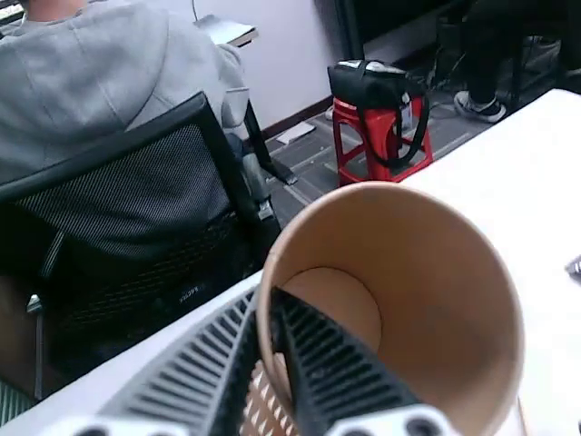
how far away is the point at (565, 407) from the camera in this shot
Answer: around 12.4 inches
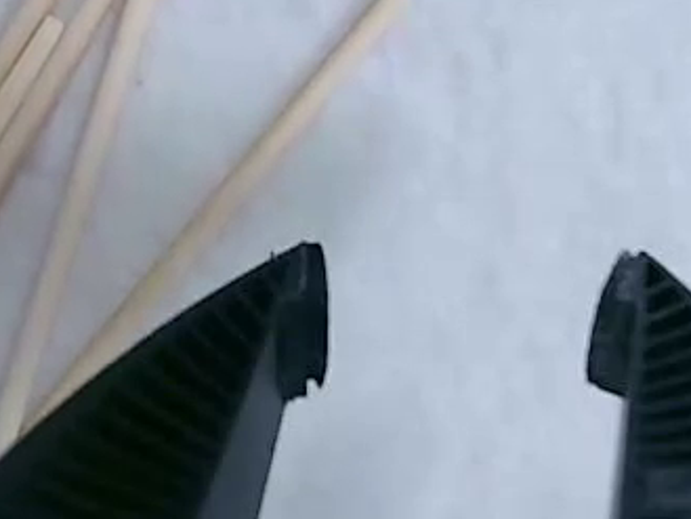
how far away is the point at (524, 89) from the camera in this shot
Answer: around 7.9 inches
